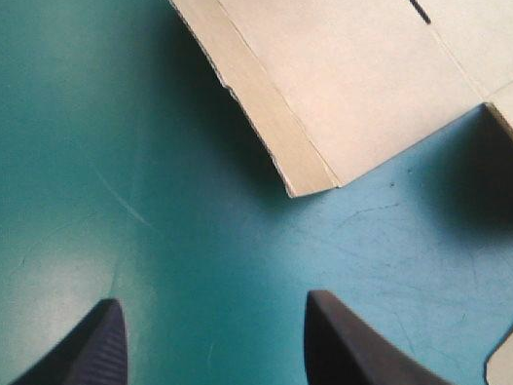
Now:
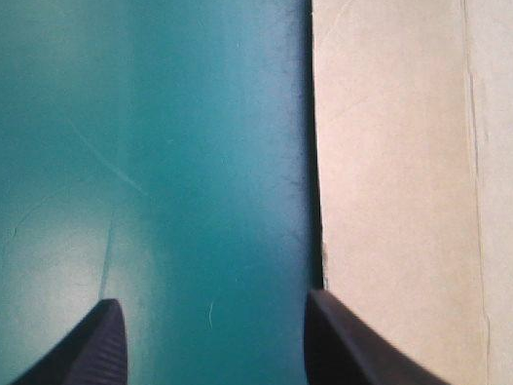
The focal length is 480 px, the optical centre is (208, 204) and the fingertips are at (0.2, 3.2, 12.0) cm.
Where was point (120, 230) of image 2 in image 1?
[127, 265]
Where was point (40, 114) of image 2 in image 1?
[57, 147]
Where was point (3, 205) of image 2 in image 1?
[12, 234]
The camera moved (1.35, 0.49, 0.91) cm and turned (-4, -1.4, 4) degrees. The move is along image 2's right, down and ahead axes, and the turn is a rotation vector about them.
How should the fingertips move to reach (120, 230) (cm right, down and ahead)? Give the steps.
Same point in image 1: (127, 265)
Lens distortion: small
With the camera's turn undone = (127, 265) rotated by (4, 1.4, -4) degrees = (143, 236)
Shift in x = 143 - 120 = 23 px
Pixels from centre = 143 - 208 = -65 px
Depth = (focal length × move right - pixels from centre × move ahead) / shift = (480 × 1.35 - (-65) × 0.91) / 23 = (648 - (-59.15)) / 23 = 707.15 / 23 = 30.7 cm
Right of the camera = (x - centre x) × depth / focal length = (120 - 208) × 30.7 / 480 = -5.6 cm
Down from the camera = (y - centre y) × depth / focal length = (230 - 204) × 30.7 / 480 = 1.7 cm
From the fingertips = (right, down, depth) - fingertips = (-5.6, 1.7, 30.7) - (0.2, 3.2, 12.0) = (-5.8, -1.5, 18.7) cm
Between the fingers? no
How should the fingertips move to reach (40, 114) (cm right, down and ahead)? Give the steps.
Same point in image 1: (57, 147)
Lens distortion: small
With the camera's turn undone = (57, 147) rotated by (4, 1.4, -4) degrees = (64, 124)
Shift in x = 64 - 40 = 24 px
Pixels from centre = 64 - 208 = -144 px
Depth = (focal length × move right - pixels from centre × move ahead) / shift = (480 × 1.35 - (-144) × 0.91) / 24 = (648 - (-131.04)) / 24 = 779.04 / 24 = 32.5 cm
Right of the camera = (x - centre x) × depth / focal length = (40 - 208) × 32.5 / 480 = -11.4 cm
Down from the camera = (y - centre y) × depth / focal length = (114 - 204) × 32.5 / 480 = -6.1 cm
From the fingertips = (right, down, depth) - fingertips = (-11.4, -6.1, 32.5) - (0.2, 3.2, 12.0) = (-11.6, -9.3, 20.5) cm
Between the fingers? no
